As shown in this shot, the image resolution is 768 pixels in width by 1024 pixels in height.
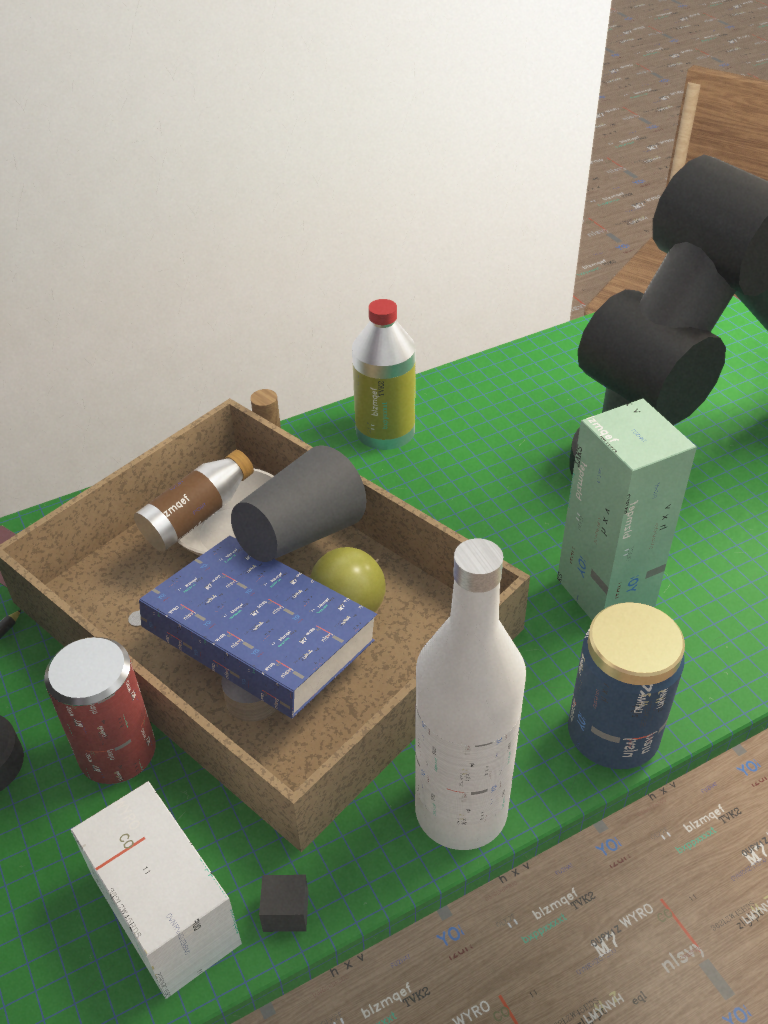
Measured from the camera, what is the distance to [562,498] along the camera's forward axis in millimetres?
1093

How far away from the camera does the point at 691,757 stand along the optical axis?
0.866m

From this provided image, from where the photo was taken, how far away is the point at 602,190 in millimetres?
3545

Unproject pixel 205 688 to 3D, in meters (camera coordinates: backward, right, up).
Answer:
(-0.920, -0.162, -0.160)

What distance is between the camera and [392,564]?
40.34 inches

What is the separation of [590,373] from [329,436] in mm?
312

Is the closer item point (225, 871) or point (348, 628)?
point (225, 871)

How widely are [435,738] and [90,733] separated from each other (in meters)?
0.280

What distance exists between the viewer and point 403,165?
1.398 meters

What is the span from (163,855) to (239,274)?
866 mm

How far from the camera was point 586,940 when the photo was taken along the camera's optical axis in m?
1.685

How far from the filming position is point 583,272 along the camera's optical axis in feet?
10.384

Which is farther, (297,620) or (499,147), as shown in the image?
(499,147)

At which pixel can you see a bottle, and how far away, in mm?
[192, 500], 984 mm

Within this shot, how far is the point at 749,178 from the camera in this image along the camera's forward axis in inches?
36.77

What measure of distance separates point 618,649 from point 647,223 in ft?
9.480

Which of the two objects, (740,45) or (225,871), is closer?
(225,871)

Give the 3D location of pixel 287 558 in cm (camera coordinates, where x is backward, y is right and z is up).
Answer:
(-103.3, -9.8, -4.7)

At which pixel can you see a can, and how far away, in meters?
(101, 709), 0.780 meters
